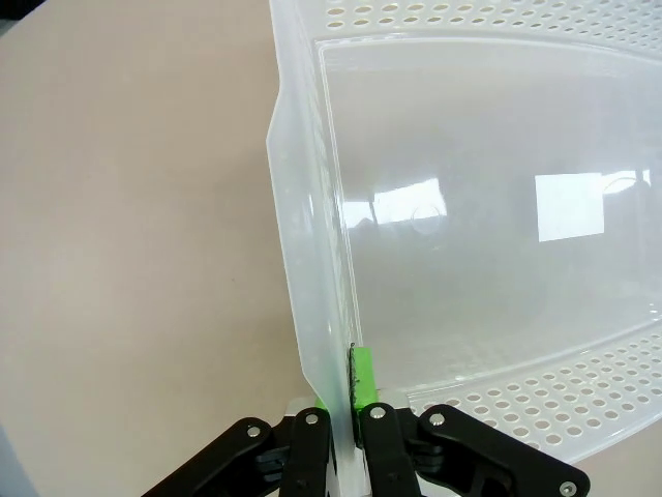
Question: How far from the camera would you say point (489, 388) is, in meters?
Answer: 0.202 m.

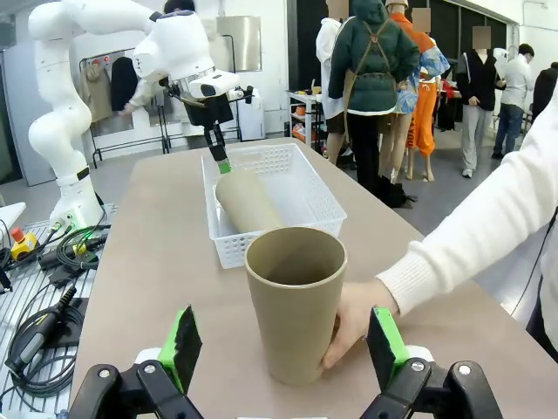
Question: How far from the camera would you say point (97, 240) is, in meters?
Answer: 0.810 m.

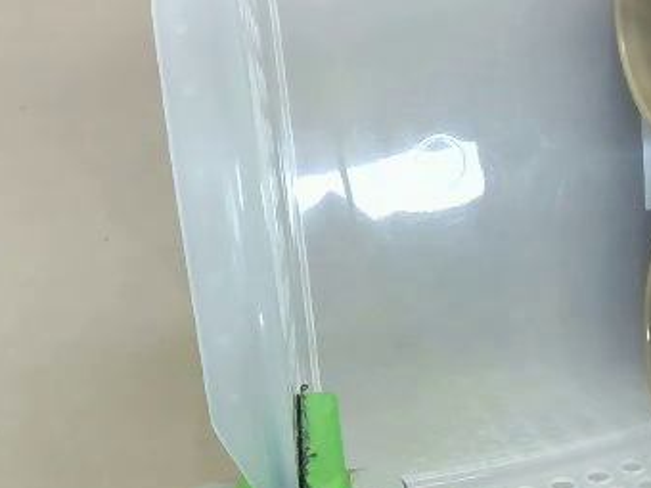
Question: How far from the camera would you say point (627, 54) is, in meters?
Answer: 0.173 m.

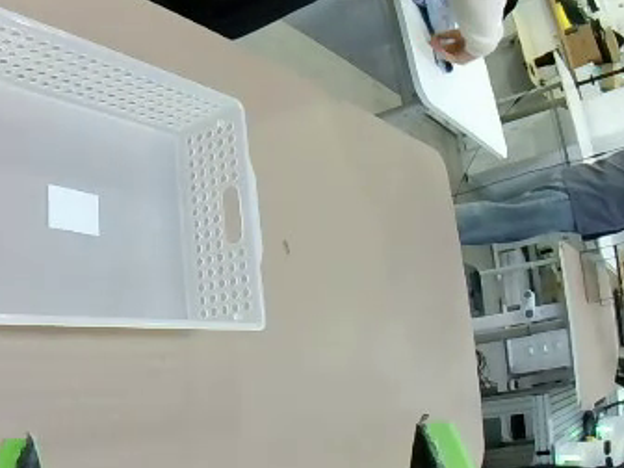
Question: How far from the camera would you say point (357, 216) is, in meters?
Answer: 0.899 m.

